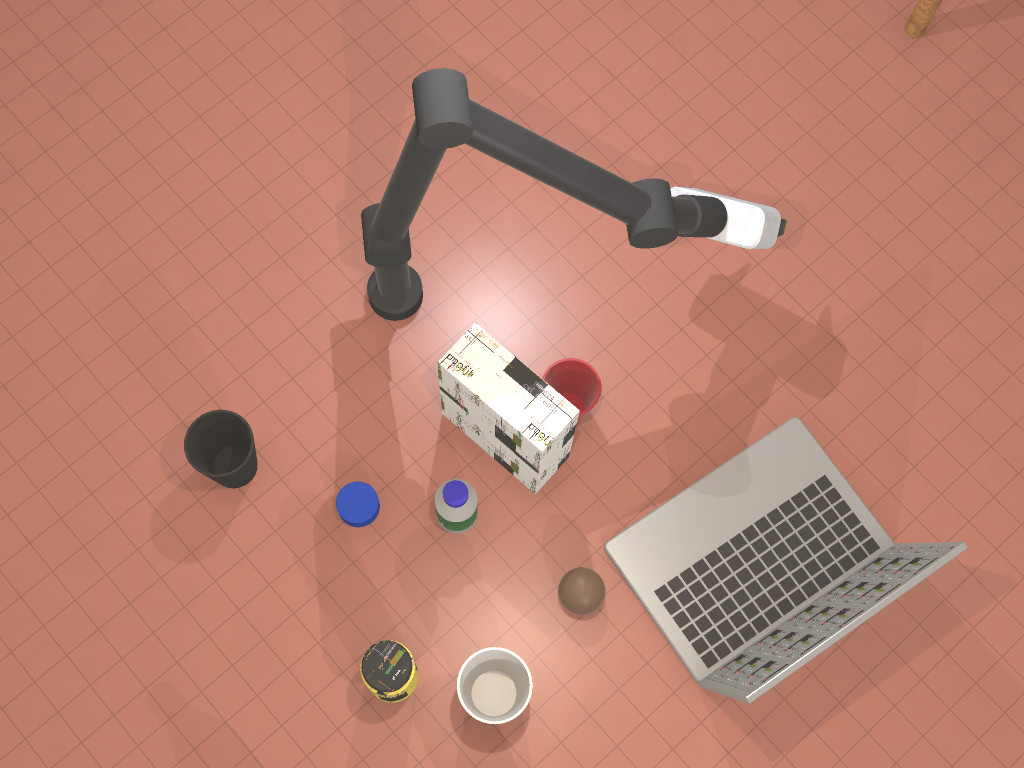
Question: How far away does the jar at pixel [389, 671] sit from the point where this was shot?
Answer: 153 cm or so.

Question: Camera-to-cup at pixel [575, 384] range?
Answer: The camera is 173 cm from the cup at pixel [575, 384].

Question: Say how far the cup at pixel [575, 384] is from the ball at pixel [581, 591].
Answer: Straight line: 26 cm.

